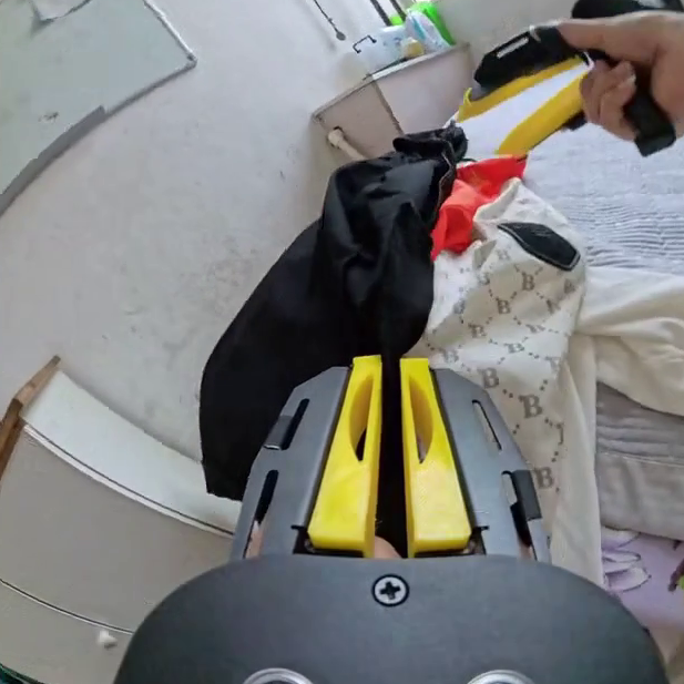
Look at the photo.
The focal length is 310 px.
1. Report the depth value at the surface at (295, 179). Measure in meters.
1.191
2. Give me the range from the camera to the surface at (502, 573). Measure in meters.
0.043
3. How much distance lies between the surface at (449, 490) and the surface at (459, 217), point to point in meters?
0.385
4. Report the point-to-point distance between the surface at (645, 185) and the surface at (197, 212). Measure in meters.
1.259
